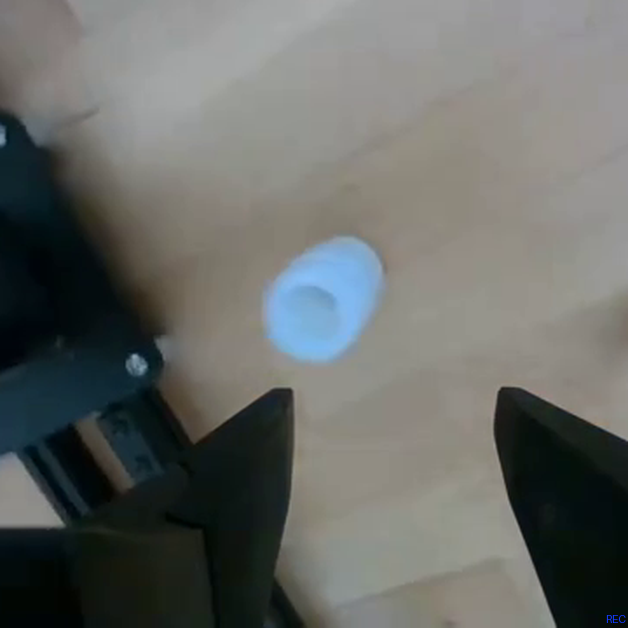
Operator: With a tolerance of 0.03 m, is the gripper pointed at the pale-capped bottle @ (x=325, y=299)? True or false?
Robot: True
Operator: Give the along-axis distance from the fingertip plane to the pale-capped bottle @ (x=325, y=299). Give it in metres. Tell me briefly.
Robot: Still 0.075 m.
